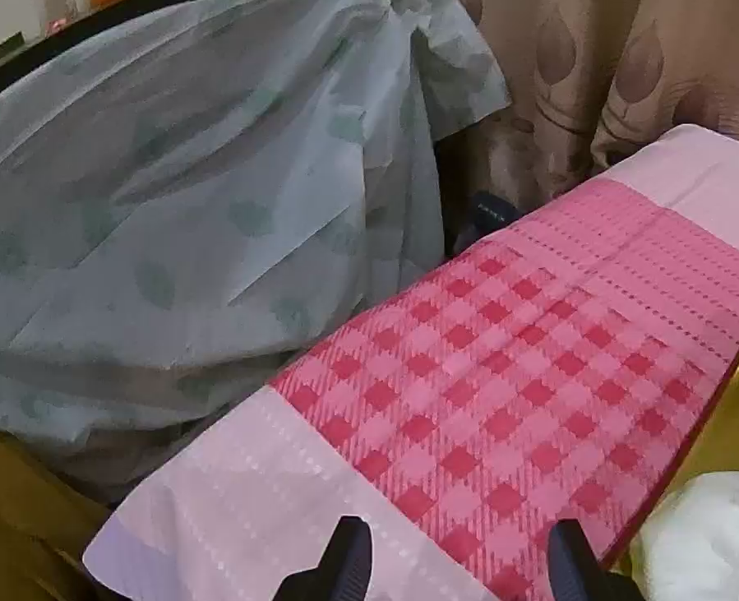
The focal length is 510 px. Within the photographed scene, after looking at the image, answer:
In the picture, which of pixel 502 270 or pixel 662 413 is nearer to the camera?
pixel 662 413

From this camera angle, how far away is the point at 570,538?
94 mm

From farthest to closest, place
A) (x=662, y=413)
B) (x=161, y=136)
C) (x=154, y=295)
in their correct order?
(x=154, y=295) > (x=161, y=136) > (x=662, y=413)

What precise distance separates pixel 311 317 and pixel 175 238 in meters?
0.22

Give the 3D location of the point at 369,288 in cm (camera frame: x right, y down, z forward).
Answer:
(0.0, -1.9, 76.3)

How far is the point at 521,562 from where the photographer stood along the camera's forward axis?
0.17m

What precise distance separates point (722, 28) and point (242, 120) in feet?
1.80

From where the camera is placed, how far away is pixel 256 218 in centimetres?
65.0

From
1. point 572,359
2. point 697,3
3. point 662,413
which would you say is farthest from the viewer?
point 697,3

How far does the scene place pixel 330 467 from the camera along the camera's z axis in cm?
21.2

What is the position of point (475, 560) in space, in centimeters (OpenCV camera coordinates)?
(3.9, 9.9, 17.2)

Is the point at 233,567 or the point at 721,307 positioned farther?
the point at 721,307

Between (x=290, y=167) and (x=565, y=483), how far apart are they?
551 mm

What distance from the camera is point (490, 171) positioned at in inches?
31.23

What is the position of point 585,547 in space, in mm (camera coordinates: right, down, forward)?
(45, 52, 90)

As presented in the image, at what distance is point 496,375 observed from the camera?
234 millimetres

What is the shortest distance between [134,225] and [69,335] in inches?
6.06

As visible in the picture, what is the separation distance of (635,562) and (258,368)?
0.63 meters

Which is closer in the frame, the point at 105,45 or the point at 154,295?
the point at 105,45

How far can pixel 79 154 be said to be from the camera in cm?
48.5

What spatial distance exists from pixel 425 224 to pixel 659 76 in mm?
477

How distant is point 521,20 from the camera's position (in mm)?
584

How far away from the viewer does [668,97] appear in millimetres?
440
